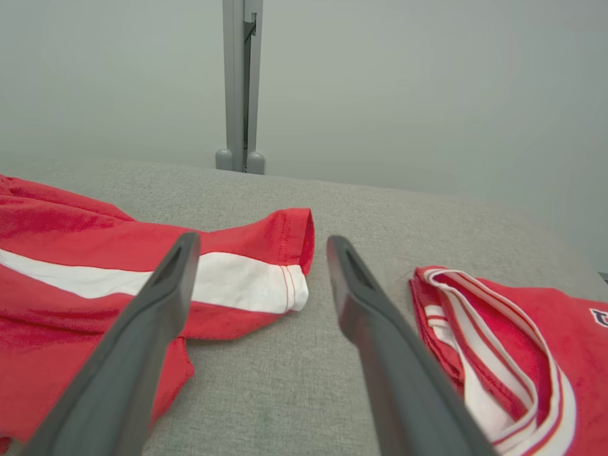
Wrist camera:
proximity winner the spot at (558, 370) vs the spot at (35, 42): spot at (558, 370)
camera depth of the spot at (440, 286) (metres): 0.24
direct distance the spot at (545, 228)–the spot at (152, 34) (metres): 0.67
range to the spot at (461, 165) (metres): 0.68
